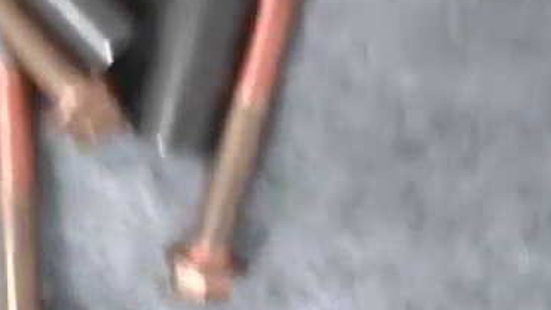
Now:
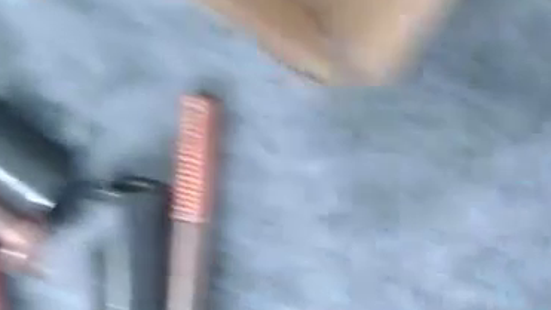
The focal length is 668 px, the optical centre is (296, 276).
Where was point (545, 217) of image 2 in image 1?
out of view
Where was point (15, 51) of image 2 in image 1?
out of view
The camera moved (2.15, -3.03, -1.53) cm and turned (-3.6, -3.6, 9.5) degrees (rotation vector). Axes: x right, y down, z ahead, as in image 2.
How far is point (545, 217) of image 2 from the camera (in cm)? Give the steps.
Same point in image 1: out of view, so can't triangulate
Depth by eye ≈ 16.9 cm
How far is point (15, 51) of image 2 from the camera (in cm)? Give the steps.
Same point in image 1: out of view, so can't triangulate
Depth by eye ≈ 15.4 cm
